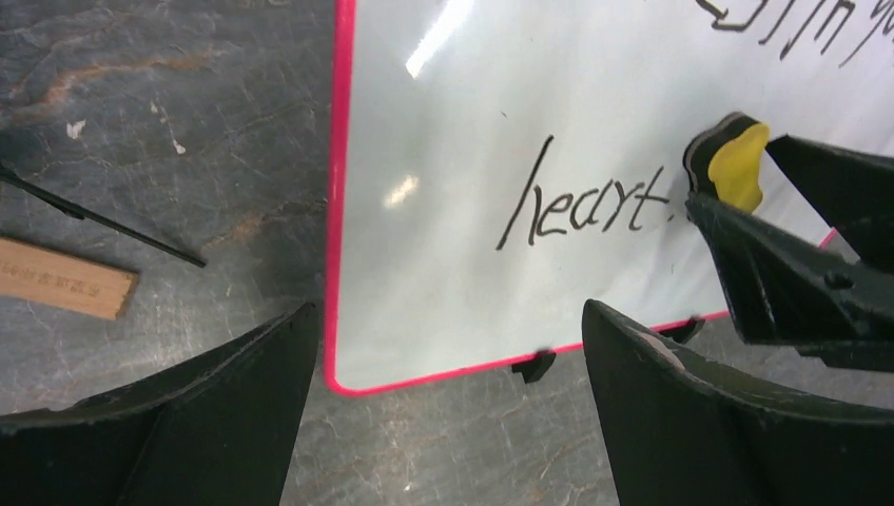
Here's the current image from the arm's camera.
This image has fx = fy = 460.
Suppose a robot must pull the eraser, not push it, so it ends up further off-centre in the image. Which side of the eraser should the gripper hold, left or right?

right

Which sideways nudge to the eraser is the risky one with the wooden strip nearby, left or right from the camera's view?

left

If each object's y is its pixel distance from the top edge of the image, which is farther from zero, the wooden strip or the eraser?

the wooden strip

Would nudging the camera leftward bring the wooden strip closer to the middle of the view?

yes

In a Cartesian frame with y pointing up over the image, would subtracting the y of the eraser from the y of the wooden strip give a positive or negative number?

negative

